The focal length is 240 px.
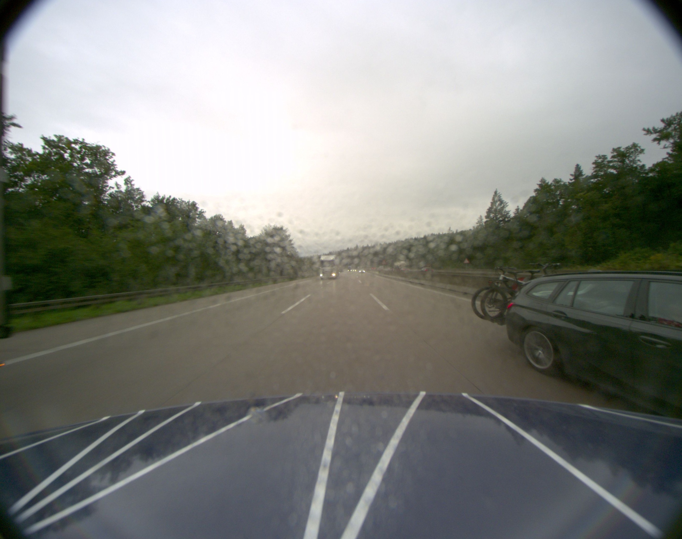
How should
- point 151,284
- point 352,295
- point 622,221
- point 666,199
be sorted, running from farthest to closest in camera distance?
point 666,199 > point 622,221 > point 151,284 > point 352,295

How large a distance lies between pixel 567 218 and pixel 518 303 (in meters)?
82.3

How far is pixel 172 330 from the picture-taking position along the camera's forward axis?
704 cm

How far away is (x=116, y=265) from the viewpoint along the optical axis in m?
14.1

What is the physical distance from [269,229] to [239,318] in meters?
37.7

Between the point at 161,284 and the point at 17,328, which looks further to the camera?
the point at 161,284

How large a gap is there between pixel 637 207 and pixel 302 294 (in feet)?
254

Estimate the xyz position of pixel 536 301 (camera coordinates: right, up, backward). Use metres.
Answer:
(3.69, -0.56, -4.55)

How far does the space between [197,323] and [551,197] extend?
287ft

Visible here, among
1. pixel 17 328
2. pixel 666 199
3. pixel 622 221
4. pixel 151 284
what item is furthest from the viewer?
pixel 666 199

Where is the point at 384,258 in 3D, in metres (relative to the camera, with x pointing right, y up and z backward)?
(9.90, 3.11, -55.92)

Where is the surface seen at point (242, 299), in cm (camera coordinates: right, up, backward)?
(-606, -164, -1452)

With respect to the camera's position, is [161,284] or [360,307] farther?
[161,284]

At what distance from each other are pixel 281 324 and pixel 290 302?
5.01m

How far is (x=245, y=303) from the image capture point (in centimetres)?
1252

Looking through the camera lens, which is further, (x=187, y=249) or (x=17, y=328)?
(x=187, y=249)

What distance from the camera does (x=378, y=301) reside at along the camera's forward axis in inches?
467

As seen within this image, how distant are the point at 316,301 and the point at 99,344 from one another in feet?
26.9

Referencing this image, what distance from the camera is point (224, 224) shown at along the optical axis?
238ft

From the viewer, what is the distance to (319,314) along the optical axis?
889 cm

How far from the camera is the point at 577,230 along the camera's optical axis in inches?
1784

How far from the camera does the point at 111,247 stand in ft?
47.4

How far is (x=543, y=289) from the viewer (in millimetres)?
4565
